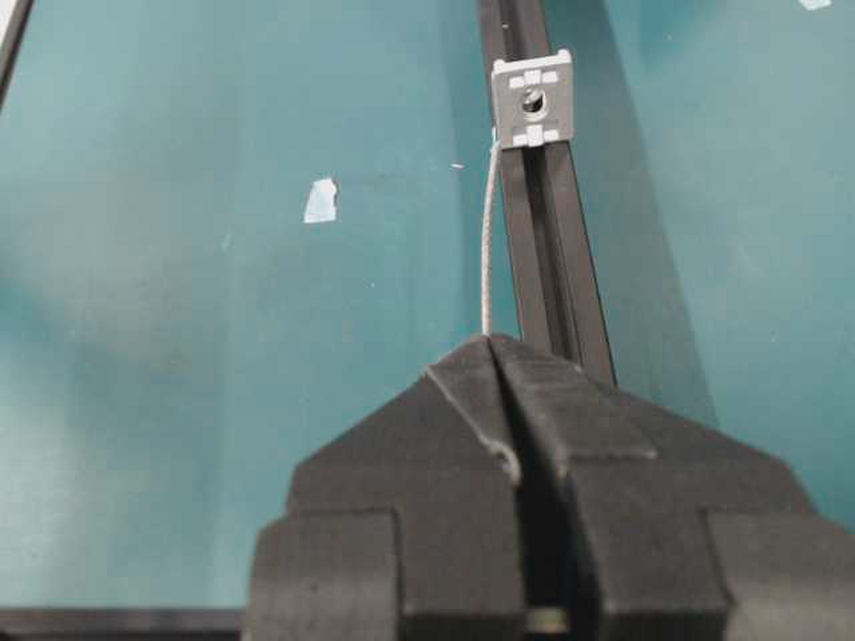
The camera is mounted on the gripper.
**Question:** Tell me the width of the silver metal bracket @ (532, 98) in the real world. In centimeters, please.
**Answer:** 2.0 centimetres

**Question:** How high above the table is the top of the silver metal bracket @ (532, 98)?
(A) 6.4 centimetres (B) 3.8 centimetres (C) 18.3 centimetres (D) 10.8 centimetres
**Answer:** (A) 6.4 centimetres

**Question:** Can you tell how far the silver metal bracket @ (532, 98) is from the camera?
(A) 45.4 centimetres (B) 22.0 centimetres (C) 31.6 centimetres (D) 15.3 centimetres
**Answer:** (B) 22.0 centimetres

